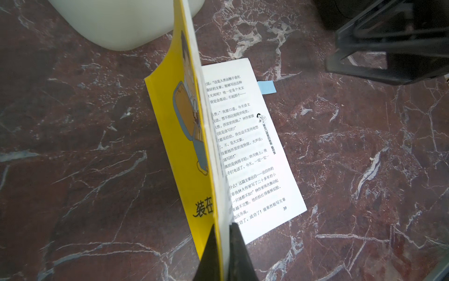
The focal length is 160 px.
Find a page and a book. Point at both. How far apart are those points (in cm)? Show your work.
Page: at (265, 194), depth ≈ 20.9 cm
Book: at (236, 183), depth ≈ 20.0 cm
Offset across the image ≈ 4.4 cm
Depth offset = 20.9 - 20.0 = 0.9 cm
Straight-line distance = sqrt(offset across the image^2 + depth offset^2) = sqrt(4.4^2 + 0.9^2) = 4.5 cm
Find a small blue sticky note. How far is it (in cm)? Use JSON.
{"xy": [265, 85], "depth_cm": 24.5}
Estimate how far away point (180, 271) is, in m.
0.172
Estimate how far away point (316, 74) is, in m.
0.280
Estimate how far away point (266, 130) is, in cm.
22.9
